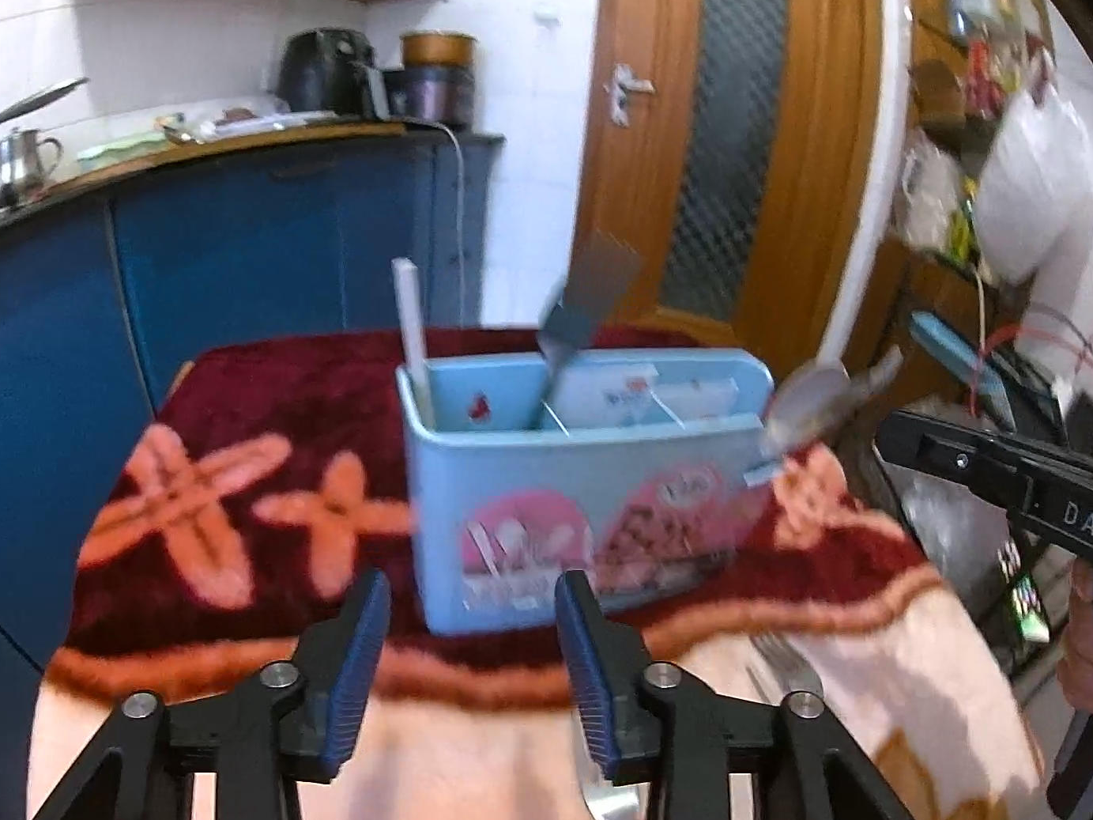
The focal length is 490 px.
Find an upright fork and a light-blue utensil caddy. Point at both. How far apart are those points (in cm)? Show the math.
Upright fork: at (589, 292), depth: about 19.2 cm
Light-blue utensil caddy: at (583, 499), depth: about 18.2 cm
Gap in the image plane: about 8.4 cm
Depth gap = 19.2 - 18.2 = 1.0 cm
Total distance = sqrt(gap in the image plane^2 + depth gap^2) = sqrt(8.4^2 + 1.0^2) = 8.5 cm
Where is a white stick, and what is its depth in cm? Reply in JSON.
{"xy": [413, 334], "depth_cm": 18.9}
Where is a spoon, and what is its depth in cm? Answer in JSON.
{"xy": [804, 404], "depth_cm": 20.6}
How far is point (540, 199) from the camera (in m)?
1.39
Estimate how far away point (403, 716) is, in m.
0.18
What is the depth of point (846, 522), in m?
0.30
